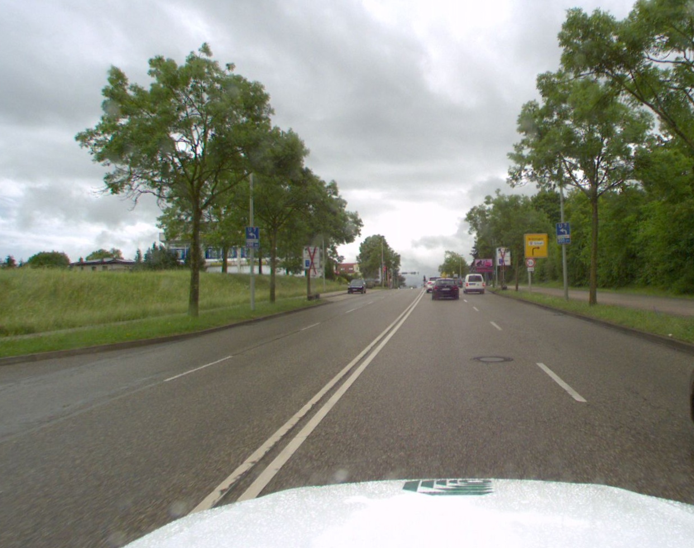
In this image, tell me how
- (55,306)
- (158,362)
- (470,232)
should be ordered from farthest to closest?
(470,232)
(55,306)
(158,362)

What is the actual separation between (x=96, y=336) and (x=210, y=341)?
2.88 meters

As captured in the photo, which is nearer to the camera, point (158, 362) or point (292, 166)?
point (158, 362)

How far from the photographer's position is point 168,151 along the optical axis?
1899 cm

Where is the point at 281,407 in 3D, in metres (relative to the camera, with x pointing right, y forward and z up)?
(-0.72, 6.73, -1.58)

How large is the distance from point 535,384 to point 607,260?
35.0m

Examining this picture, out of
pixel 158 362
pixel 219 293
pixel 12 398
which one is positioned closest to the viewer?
pixel 12 398

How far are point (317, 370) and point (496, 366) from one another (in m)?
2.98

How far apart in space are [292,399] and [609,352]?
250 inches

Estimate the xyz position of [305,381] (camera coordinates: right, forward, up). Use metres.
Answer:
(-0.54, 8.32, -1.59)

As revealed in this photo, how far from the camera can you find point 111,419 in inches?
272

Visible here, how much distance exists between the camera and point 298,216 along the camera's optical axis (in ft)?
114

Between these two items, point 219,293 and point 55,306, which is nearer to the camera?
point 55,306

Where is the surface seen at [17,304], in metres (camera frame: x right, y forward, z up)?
(-12.35, 23.47, -1.18)

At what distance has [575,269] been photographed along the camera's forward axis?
47.5m

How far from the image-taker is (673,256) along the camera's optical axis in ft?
94.9

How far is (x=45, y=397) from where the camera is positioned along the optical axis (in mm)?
8939

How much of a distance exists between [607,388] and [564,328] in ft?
26.7

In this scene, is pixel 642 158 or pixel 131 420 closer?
pixel 131 420

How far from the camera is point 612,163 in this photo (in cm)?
1838

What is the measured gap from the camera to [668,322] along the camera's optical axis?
12266 millimetres

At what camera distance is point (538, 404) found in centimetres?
606

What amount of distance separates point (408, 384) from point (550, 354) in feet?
12.2
